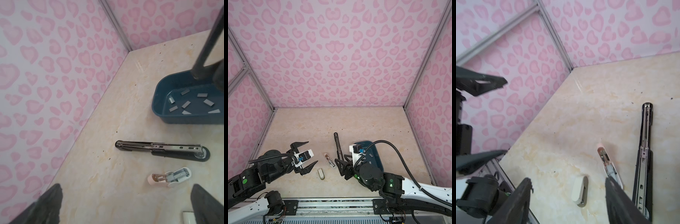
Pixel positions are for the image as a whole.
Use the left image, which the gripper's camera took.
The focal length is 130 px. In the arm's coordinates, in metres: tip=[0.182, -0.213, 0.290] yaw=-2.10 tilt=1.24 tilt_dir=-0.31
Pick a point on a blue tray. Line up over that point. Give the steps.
Blue tray: pixel (204, 121)
Spot straight below the gripper: (189, 219)
Gap right in the picture ≈ 0.097 m
Gap up in the picture ≈ 0.195 m
Picture right, in the arm's axes = (cos(yaw), sin(yaw)) = (cos(-2.10), sin(-2.10)) = (-0.505, -0.863)
Picture up, in the arm's axes = (-sin(yaw), cos(yaw)) = (0.863, -0.505)
Move = gap right × picture right + gap up × picture up = 0.097 × (-0.505, -0.863) + 0.195 × (0.863, -0.505) = (0.119, -0.182) m
Target = tip + move = (0.182, -0.213) + (0.119, -0.182) = (0.301, -0.395) m
Length of the move = √(0.119² + (-0.182)²) = 0.217 m
Already lined up (within 0.02 m)? 0.217 ≥ 0.02, so no
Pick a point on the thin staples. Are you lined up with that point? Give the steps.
Thin staples: pixel (186, 104)
Spot straight below the gripper: (189, 219)
Gap right in the picture ≈ 0.072 m, after correcting for the viewing angle (in raw pixels, the point is left of the landing spot)
Gap up in the picture ≈ 0.284 m
Picture right, in the arm's axes = (cos(yaw), sin(yaw)) = (cos(-2.10), sin(-2.10)) = (-0.505, -0.863)
Picture up, in the arm's axes = (-sin(yaw), cos(yaw)) = (0.863, -0.505)
Move = gap right × picture right + gap up × picture up = 0.072 × (-0.505, -0.863) + 0.284 × (0.863, -0.505) = (0.209, -0.206) m
Target = tip + move = (0.182, -0.213) + (0.209, -0.206) = (0.391, -0.419) m
Length of the move = √(0.209² + (-0.206)²) = 0.293 m
Lined up (within 0.02 m)? 0.293 ≥ 0.02, so no
